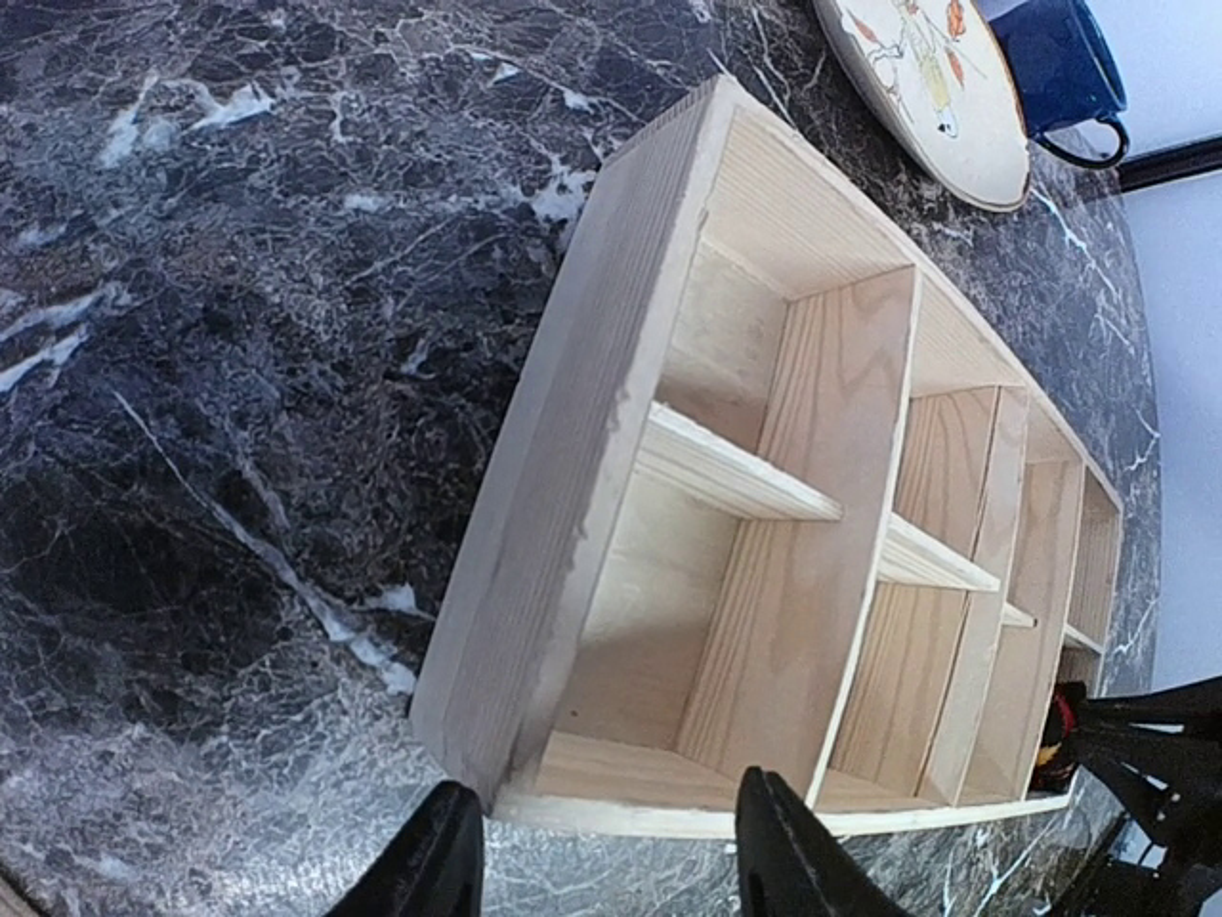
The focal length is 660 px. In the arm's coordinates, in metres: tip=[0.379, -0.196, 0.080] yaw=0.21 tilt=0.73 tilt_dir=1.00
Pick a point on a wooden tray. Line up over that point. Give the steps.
Wooden tray: at (778, 482)
Where the gripper would land: (570, 781)
Offset right in the image: about 0.059 m
Offset up in the image: about 0.052 m
Image right, in the arm's axes = (cos(yaw), sin(yaw)) = (cos(0.21), sin(0.21)) = (0.978, 0.208)
Image up, in the arm's axes = (-sin(yaw), cos(yaw)) = (-0.208, 0.978)
Move = offset right * image right + offset up * image up = 0.059 * (0.978, 0.208) + 0.052 * (-0.208, 0.978) = (0.047, 0.063) m
Goal = tip + move = (0.379, -0.196) + (0.047, 0.063) = (0.426, -0.133) m
Length of the move = sqrt(0.047^2 + 0.063^2) = 0.079 m
Lined up already (within 0.02 m)? 0.079 >= 0.02, so no
